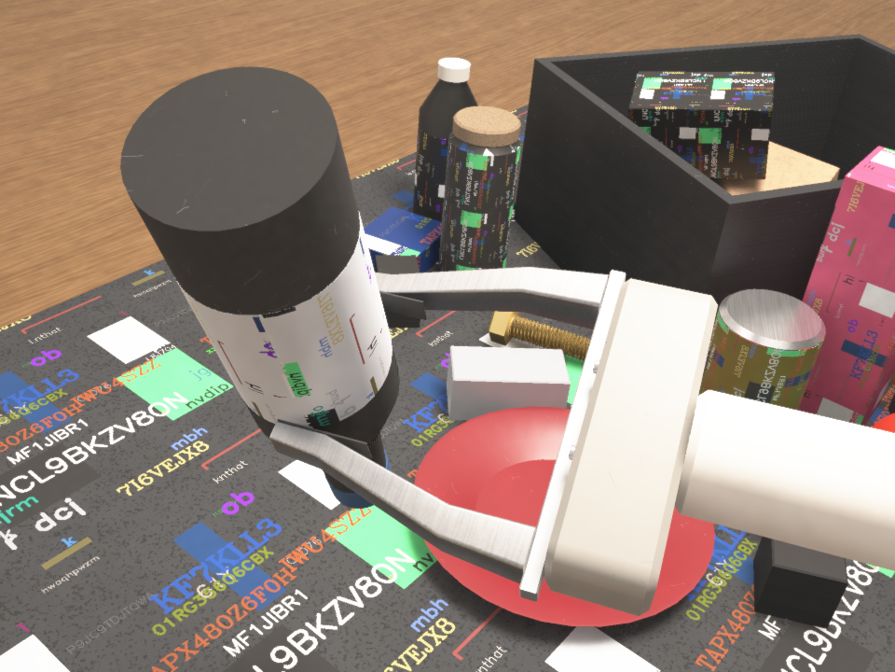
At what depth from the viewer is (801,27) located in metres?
4.056

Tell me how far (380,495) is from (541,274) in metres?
0.104

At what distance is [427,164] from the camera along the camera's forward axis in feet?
3.100

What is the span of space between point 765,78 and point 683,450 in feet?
2.086

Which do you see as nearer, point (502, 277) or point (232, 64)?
point (502, 277)

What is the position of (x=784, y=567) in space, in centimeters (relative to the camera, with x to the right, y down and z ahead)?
(20.1, 13.8, 57.6)

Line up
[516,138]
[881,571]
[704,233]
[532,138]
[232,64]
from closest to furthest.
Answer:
[881,571]
[704,233]
[516,138]
[532,138]
[232,64]

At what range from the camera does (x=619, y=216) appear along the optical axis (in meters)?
0.817

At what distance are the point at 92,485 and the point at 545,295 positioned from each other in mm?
414

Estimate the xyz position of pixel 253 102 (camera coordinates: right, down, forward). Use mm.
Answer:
(-55, -66, 272)

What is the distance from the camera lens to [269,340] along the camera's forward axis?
0.295 m

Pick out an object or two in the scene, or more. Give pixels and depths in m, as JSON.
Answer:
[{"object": "bolt", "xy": [535, 334], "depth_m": 0.799}]

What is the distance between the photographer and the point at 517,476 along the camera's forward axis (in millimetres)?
680

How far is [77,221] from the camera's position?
7.516 ft

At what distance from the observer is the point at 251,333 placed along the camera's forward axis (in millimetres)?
292

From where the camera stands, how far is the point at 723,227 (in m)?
0.695

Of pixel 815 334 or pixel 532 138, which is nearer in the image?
pixel 815 334

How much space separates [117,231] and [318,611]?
1.877 metres
